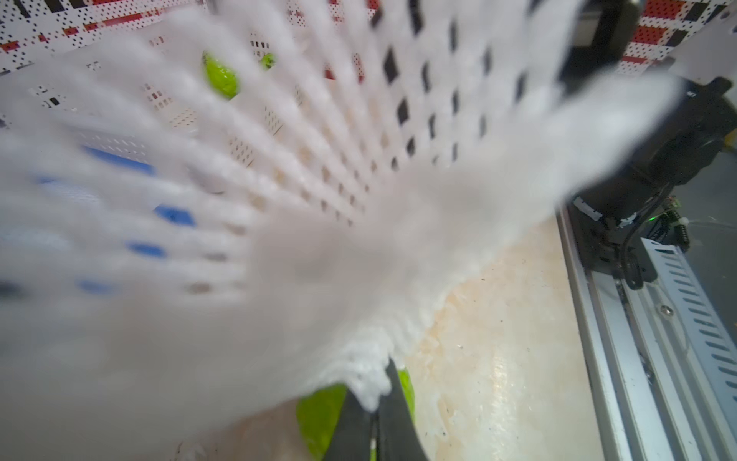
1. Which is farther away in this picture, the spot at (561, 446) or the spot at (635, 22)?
The spot at (561, 446)
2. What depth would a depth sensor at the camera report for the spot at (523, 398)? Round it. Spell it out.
Twenty-one centimetres
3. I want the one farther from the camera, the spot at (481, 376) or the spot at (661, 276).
The spot at (661, 276)
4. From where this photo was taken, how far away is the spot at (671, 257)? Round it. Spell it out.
Thirty centimetres
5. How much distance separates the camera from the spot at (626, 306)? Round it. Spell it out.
Twenty-seven centimetres
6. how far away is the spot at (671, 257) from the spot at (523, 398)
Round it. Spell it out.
Twenty-six centimetres
